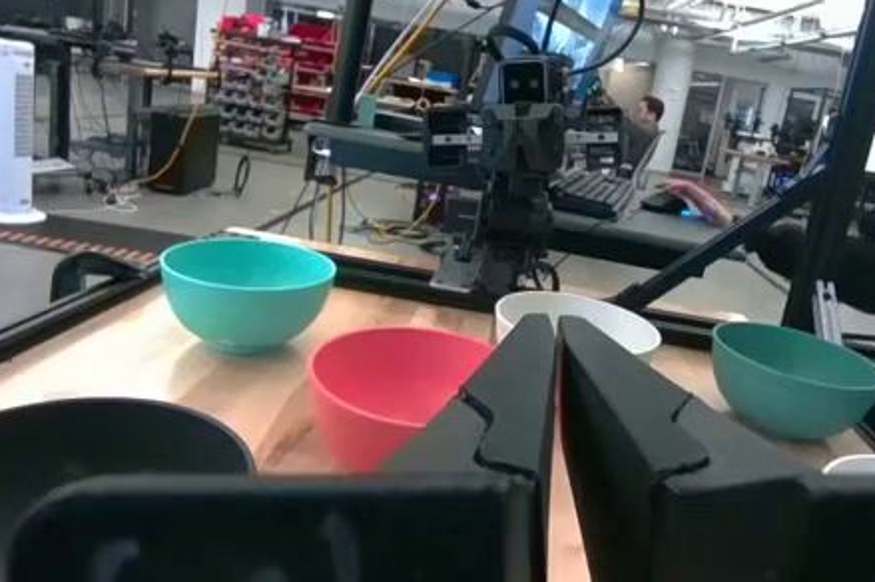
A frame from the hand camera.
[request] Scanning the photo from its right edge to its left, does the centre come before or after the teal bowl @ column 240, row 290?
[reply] before
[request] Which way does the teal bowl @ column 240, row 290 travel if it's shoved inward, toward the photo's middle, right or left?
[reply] right
